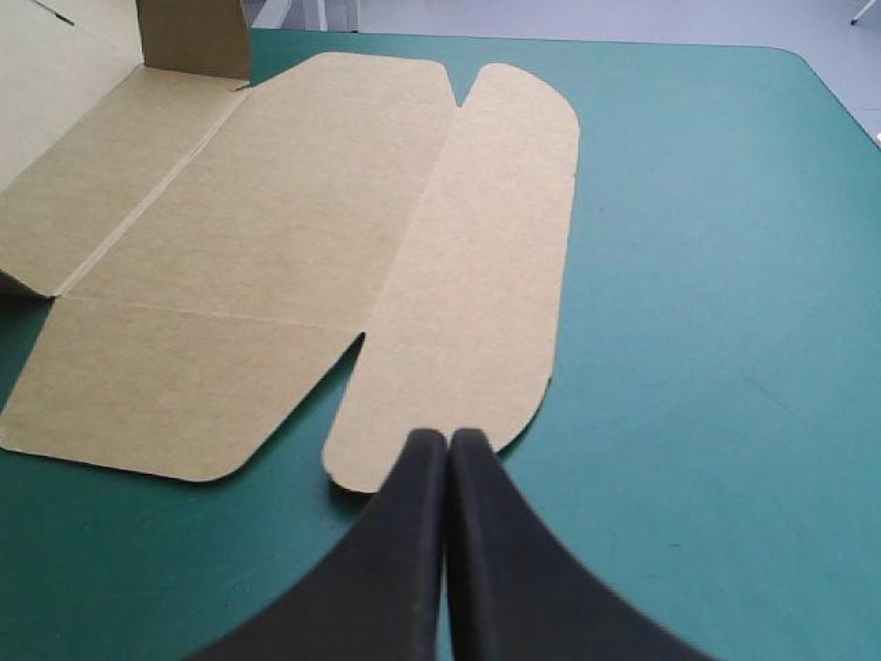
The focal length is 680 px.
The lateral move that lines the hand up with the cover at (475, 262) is 2 cm right.
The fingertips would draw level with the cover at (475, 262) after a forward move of 30 cm.
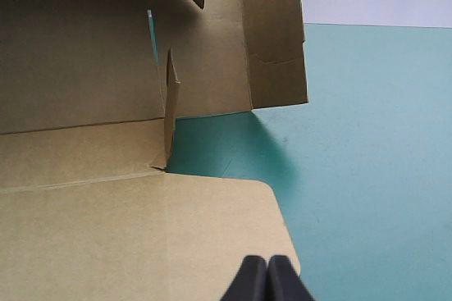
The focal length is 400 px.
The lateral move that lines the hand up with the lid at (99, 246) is 13 cm left.
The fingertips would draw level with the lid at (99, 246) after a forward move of 18 cm.
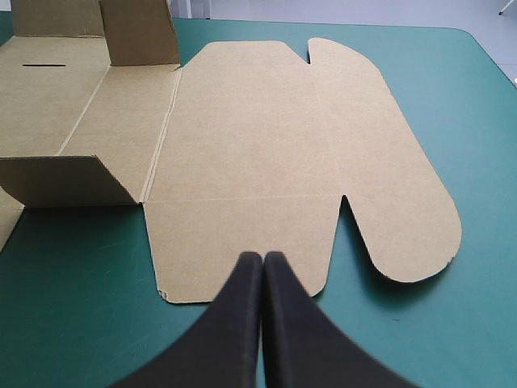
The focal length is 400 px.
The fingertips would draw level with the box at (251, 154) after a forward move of 30 cm.
